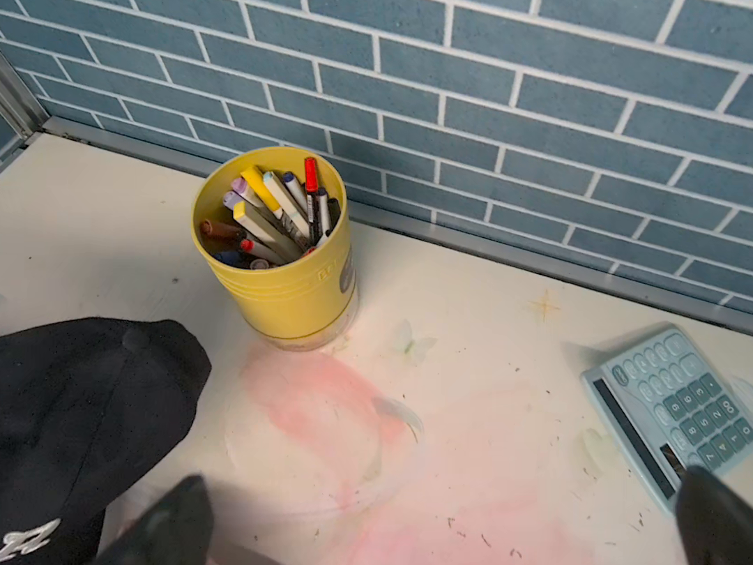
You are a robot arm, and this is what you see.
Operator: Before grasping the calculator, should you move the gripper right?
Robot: yes
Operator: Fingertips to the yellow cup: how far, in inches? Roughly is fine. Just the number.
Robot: 12
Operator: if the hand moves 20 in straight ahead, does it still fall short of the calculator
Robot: no
